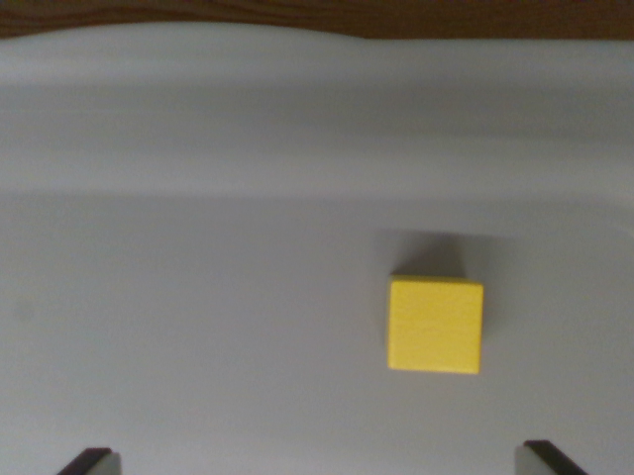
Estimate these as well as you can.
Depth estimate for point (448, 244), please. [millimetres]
333 mm
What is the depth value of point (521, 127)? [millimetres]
326 mm
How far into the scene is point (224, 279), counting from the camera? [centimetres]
34.0 cm
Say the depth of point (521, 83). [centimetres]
22.3 cm
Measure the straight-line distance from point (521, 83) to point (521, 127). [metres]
0.109 m
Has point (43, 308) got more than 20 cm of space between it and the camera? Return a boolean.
true
